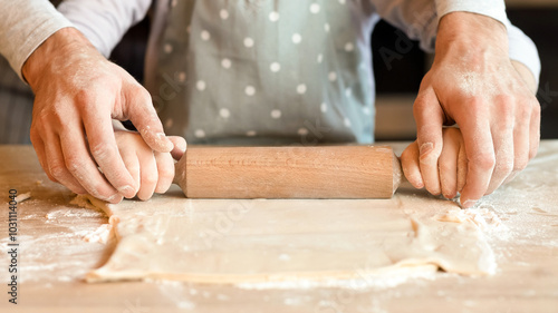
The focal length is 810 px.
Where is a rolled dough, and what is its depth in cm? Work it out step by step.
Pixel: (289, 241)
Edges: (118, 241), (483, 237)
Size in pixels = sqrt((483 - 118)^2 + (241 - 237)^2) = 365 px
Real size ≈ 30.8 cm
Distance = focal length * real size / size in pixels = 810 * 30.8 / 365 = 68.4 cm
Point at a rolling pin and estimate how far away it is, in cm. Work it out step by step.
Pixel: (288, 173)
Edges: (176, 173), (400, 173)
Size in pixels = 400 - 176 = 224 px
Real size ≈ 21.9 cm
Distance = focal length * real size / size in pixels = 810 * 21.9 / 224 = 79.2 cm
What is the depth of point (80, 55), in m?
0.803
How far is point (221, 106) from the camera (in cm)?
104.2
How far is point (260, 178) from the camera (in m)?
0.790
